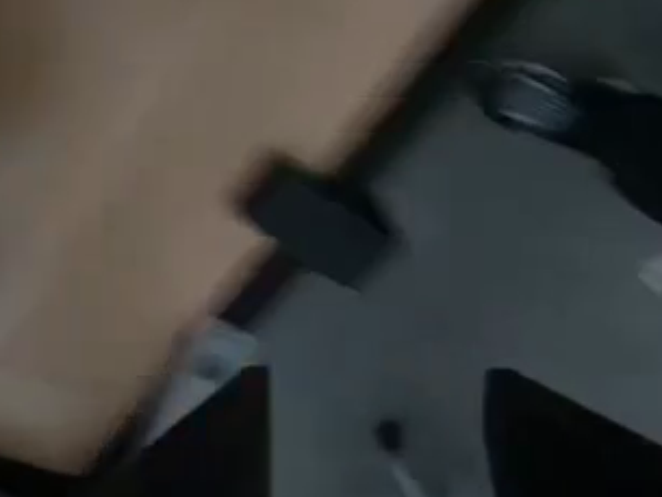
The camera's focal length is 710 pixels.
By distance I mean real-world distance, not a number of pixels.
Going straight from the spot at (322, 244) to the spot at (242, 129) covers 5.0 centimetres.
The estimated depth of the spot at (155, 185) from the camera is 23.7 centimetres.
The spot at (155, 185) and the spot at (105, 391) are 9.6 centimetres apart.
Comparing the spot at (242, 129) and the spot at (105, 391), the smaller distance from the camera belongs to the spot at (242, 129).
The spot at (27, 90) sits 21.3 centimetres from the camera.
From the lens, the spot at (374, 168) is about 24.8 centimetres away.
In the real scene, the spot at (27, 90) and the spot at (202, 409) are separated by 16.2 centimetres, point to point.
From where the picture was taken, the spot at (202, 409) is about 8.8 centimetres away.
